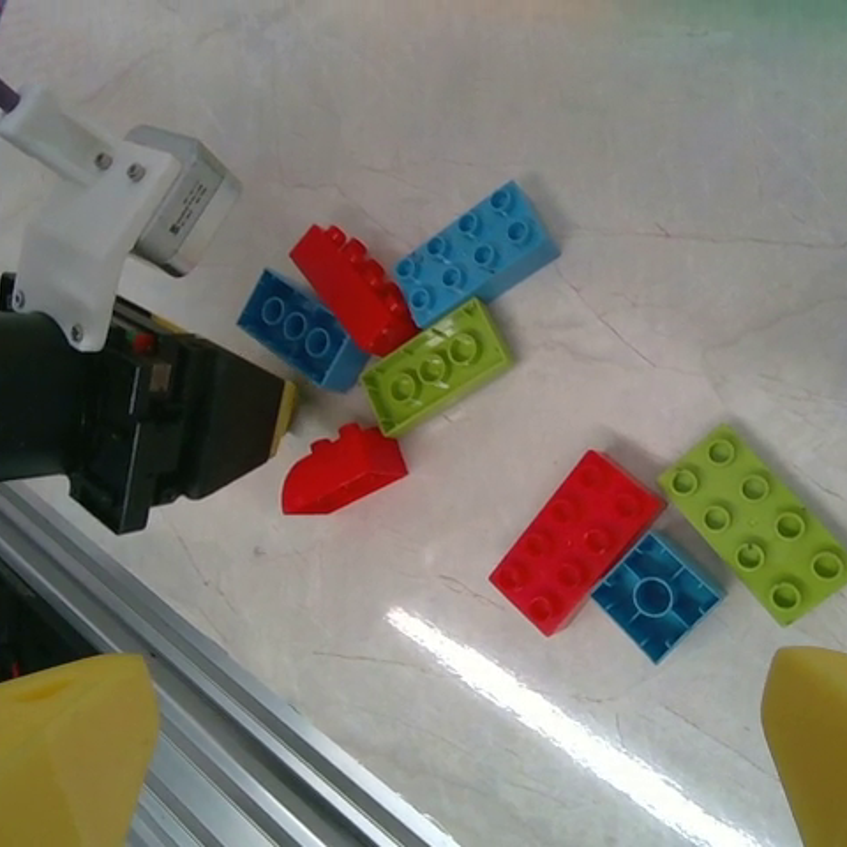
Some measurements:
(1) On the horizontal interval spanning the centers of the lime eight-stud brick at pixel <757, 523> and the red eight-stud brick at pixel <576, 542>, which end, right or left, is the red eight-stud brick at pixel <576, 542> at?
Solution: left
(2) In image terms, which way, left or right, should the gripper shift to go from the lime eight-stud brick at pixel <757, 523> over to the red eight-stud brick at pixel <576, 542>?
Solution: left
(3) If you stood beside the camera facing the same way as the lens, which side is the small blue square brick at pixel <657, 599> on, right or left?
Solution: right
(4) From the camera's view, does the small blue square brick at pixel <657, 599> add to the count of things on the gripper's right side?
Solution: yes
